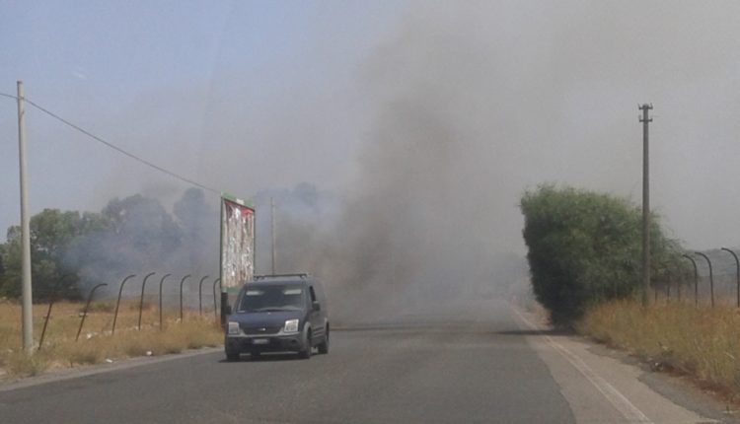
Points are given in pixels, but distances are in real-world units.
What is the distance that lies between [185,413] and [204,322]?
91.2ft

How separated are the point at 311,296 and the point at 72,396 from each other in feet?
37.1

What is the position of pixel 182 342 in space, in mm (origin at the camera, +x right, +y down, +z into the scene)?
(-6147, 4275, 35000)

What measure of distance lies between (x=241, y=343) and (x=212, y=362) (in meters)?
0.90

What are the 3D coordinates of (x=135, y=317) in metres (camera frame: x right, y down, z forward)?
(-11.91, 5.34, 54.41)

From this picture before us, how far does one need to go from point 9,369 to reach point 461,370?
1006 cm

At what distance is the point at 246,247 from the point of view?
4834 cm

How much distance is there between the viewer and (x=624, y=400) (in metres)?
16.7

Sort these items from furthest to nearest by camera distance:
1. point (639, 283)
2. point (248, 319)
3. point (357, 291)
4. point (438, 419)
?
point (357, 291)
point (639, 283)
point (248, 319)
point (438, 419)

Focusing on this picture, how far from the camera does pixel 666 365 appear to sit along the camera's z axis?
78.6 feet

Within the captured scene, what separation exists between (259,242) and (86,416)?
49.6m

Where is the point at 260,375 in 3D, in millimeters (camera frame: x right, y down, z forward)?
(-2179, 3264, 21391)

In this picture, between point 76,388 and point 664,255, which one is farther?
point 664,255

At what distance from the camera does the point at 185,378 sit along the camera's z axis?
21031mm

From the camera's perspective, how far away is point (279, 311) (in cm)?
2719

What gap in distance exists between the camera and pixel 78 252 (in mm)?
78188

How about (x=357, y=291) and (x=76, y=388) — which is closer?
(x=76, y=388)

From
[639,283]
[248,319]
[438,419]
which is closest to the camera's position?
[438,419]

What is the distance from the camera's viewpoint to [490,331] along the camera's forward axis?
1822 inches

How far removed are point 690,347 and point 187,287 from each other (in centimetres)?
5177

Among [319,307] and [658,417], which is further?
[319,307]

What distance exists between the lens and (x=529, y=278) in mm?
53188

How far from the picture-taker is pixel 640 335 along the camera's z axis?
1162 inches
